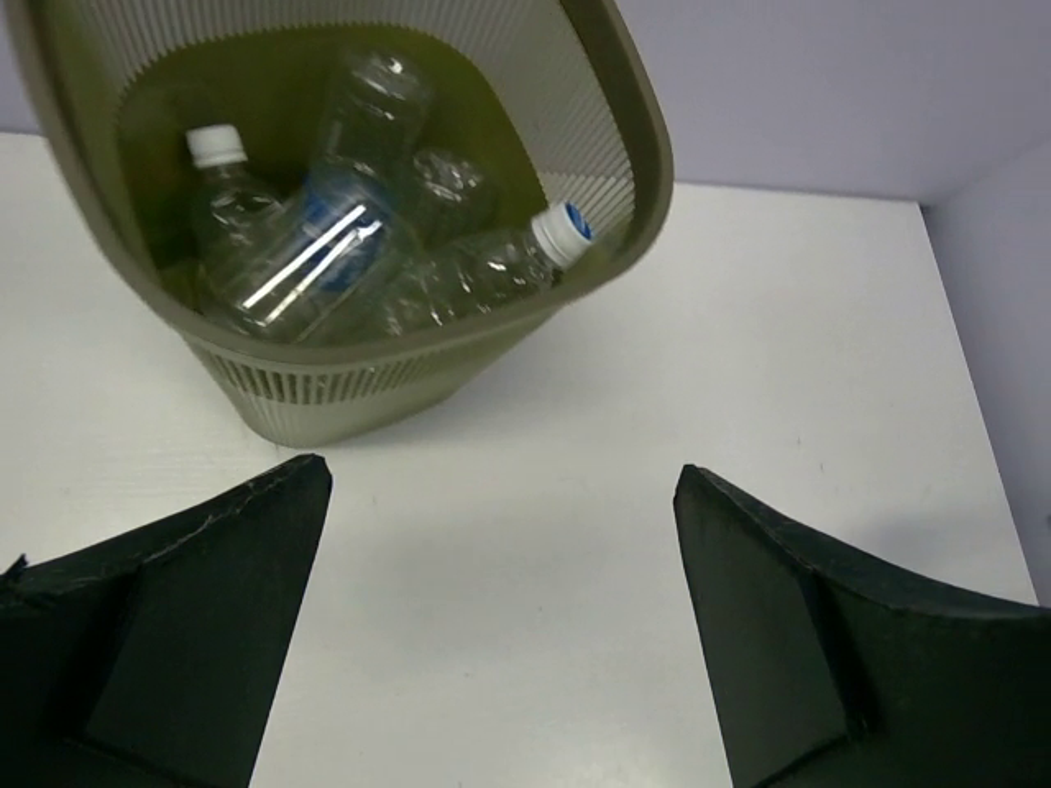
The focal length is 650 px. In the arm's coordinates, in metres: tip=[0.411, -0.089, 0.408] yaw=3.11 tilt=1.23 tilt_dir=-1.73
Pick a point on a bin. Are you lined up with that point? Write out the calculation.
Bin: pixel (560, 66)
Where the gripper would land if lowered vertically: (351, 573)
Error right in the image ≈ 0.064 m
Error up in the image ≈ 0.253 m
Image right, in the arm's axes = (cos(yaw), sin(yaw)) = (cos(3.11), sin(3.11)) = (-1.000, 0.032)
Image up, in the arm's axes = (-sin(yaw), cos(yaw)) = (-0.032, -1.000)
Move = error right * image right + error up * image up = 0.064 * (-1.000, 0.032) + 0.253 * (-0.032, -1.000) = (-0.072, -0.251) m
New position = tip + move = (0.411, -0.089) + (-0.072, -0.251) = (0.339, -0.340) m
Length of the move = sqrt((-0.072)^2 + (-0.251)^2) = 0.261 m
Lined up (within 0.02 m)? 0.261 >= 0.02, so no
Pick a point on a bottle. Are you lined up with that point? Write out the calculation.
Bottle: pixel (483, 271)
Where the gripper would land if lowered vertically: (351, 573)
Error right in the image ≈ 0.045 m
Error up in the image ≈ 0.163 m
Image right, in the arm's axes = (cos(yaw), sin(yaw)) = (cos(3.11), sin(3.11)) = (-1.000, 0.032)
Image up, in the arm's axes = (-sin(yaw), cos(yaw)) = (-0.032, -1.000)
Move = error right * image right + error up * image up = 0.045 * (-1.000, 0.032) + 0.163 * (-0.032, -1.000) = (-0.050, -0.162) m
New position = tip + move = (0.411, -0.089) + (-0.050, -0.162) = (0.361, -0.251) m
Length of the move = sqrt((-0.050)^2 + (-0.162)^2) = 0.170 m
Lined up (within 0.02 m)? 0.170 >= 0.02, so no
